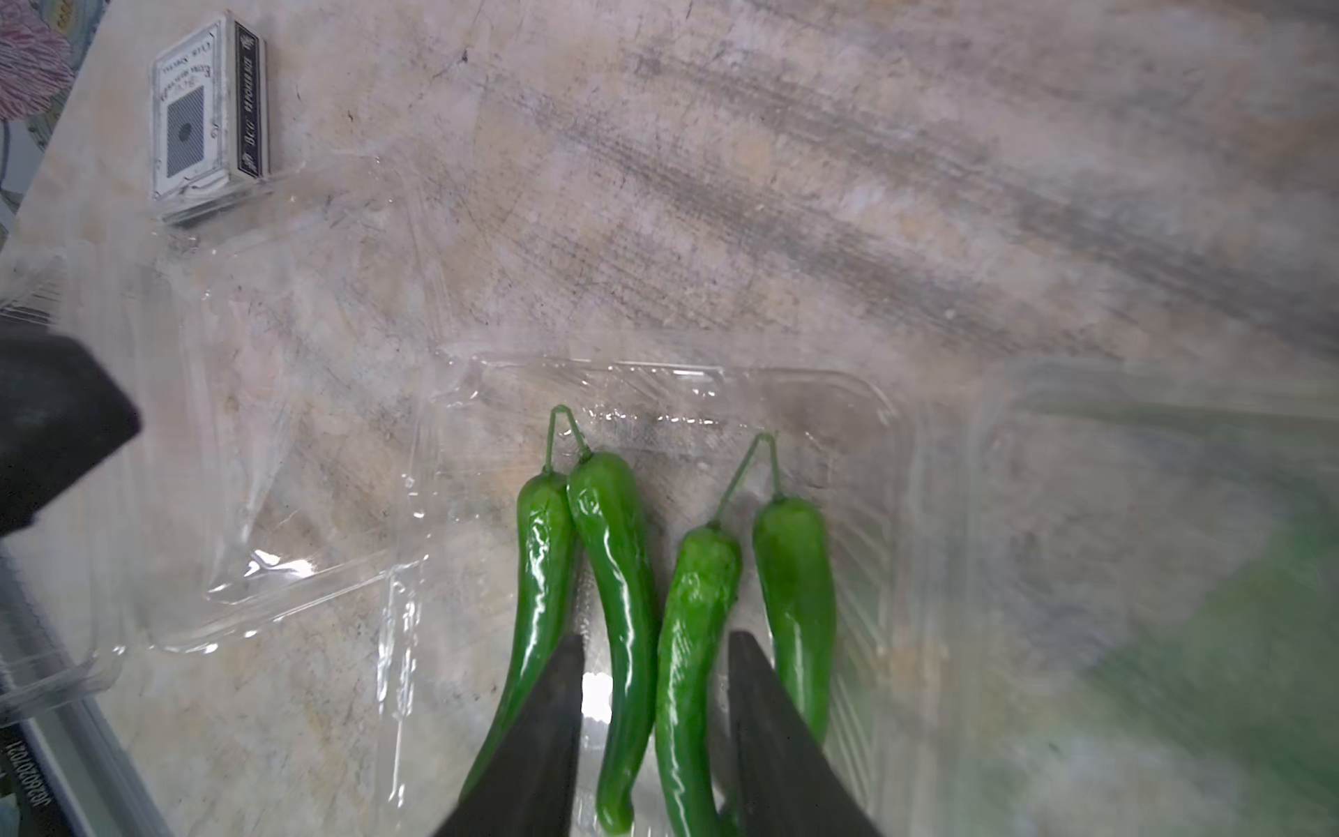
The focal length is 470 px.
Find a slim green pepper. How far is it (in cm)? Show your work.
Location: (778, 533)
Edges: (763, 593), (833, 583)
Size in the image = sqrt((833 - 763)^2 + (593 - 583)^2) = 71 px
True size: about 1.9 cm
Depth = focal length * true size / size in the image = 470 * 1.9 / 71 = 12.6 cm
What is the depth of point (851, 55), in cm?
16.4
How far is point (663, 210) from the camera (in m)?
0.179
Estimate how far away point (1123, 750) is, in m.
0.124
